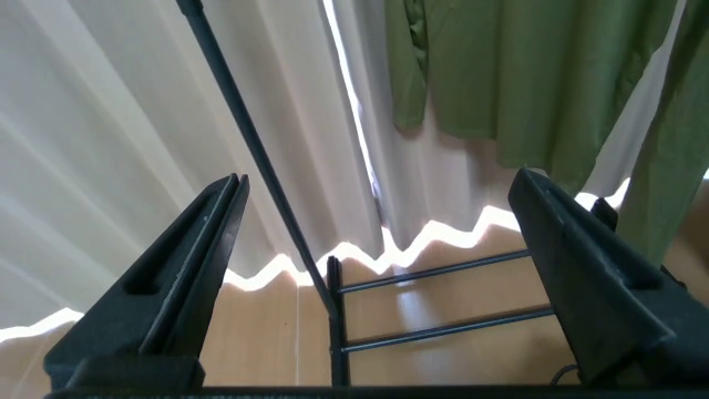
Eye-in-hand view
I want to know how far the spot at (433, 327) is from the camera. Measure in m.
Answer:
0.856m.
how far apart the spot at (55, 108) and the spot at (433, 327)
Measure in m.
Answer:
0.903m.
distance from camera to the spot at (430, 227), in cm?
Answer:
101.8cm.
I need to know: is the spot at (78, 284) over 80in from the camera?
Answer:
Nope.
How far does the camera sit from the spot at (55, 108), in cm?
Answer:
68.2cm.
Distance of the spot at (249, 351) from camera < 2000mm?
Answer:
Yep.
